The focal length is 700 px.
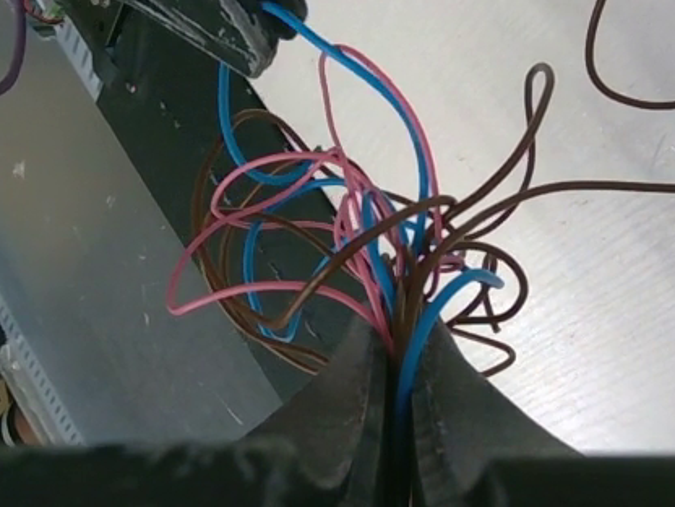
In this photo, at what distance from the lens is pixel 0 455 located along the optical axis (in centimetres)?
3.6

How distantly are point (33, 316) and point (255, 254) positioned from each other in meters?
0.373

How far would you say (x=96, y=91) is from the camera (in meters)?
0.489

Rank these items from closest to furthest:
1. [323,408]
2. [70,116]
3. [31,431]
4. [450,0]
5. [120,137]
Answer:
[323,408] < [450,0] < [120,137] < [70,116] < [31,431]

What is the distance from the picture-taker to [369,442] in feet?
0.258

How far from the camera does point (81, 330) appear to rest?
2.064 feet

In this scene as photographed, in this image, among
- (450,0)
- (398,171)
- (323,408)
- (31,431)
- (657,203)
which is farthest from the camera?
(31,431)

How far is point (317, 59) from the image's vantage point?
0.338 metres

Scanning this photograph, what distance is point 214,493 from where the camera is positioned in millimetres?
33

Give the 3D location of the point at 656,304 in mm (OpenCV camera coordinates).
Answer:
(121, 19, 255)

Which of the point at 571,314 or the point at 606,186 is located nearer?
the point at 606,186

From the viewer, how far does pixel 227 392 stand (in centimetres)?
49.2

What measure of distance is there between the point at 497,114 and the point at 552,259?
0.063 metres

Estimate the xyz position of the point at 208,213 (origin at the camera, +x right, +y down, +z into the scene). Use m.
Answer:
(-0.077, -0.025, 0.437)

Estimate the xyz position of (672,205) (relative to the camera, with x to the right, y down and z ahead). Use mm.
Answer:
(120, -17, 239)

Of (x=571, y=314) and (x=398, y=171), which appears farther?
(x=398, y=171)

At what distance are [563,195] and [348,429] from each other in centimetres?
21.1

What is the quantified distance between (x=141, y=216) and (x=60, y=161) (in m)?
0.109

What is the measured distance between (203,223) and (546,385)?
0.239m

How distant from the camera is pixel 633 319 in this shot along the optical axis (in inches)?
10.38

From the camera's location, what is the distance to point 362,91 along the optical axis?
32.5 cm

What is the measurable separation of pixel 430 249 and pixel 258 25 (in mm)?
58

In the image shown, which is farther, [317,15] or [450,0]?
[317,15]
